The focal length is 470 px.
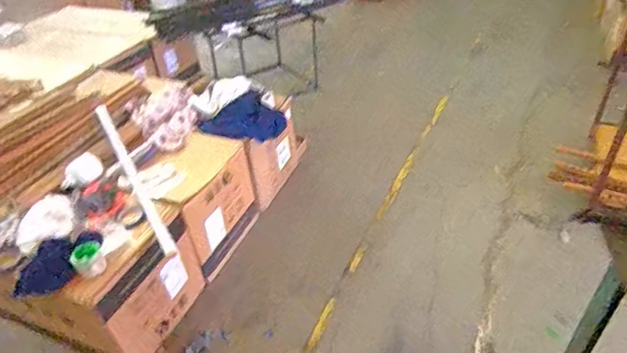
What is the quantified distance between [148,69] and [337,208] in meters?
1.502

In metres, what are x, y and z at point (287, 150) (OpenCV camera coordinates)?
(-0.115, -0.113, 2.044)

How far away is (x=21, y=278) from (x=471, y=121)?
2060 millimetres

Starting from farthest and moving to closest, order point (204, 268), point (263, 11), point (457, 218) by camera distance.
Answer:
point (263, 11) → point (457, 218) → point (204, 268)

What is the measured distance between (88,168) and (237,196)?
0.547 meters

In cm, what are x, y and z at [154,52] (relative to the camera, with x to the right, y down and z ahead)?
(-91.9, -71.7, 268.7)

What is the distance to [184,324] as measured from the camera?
1.620m

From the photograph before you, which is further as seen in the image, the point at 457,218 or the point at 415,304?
the point at 457,218

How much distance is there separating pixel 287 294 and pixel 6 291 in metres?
0.884

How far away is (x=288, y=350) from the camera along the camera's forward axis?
5.063 feet

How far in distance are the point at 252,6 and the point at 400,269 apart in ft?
5.687

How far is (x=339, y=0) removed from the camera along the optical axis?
267.8cm

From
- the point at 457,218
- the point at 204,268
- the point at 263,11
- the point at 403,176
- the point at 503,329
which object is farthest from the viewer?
the point at 263,11

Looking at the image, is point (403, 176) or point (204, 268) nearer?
point (204, 268)

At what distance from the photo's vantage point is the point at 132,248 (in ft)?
4.650

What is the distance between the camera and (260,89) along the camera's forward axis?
6.965ft

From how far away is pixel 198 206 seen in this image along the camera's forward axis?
1624mm

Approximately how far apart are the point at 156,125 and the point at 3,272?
2.522 feet

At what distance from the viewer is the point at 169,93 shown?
2.064 meters

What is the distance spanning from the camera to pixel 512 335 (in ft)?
4.922

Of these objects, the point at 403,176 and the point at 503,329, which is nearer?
the point at 503,329

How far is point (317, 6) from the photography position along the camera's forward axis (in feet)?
8.892

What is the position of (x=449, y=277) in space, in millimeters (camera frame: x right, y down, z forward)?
(499, 370, 1708)
